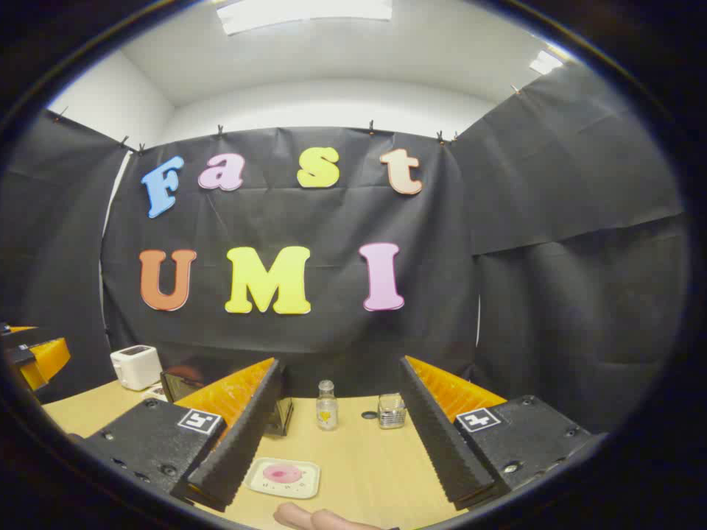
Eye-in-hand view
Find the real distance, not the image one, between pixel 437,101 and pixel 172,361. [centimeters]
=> About 254 centimeters.
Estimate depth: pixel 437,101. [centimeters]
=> About 136 centimeters.
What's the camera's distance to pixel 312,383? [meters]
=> About 0.82 meters.
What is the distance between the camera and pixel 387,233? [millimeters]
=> About 983 millimeters.
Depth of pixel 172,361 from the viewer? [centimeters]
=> About 72 centimeters.
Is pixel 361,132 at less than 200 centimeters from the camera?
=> Yes.
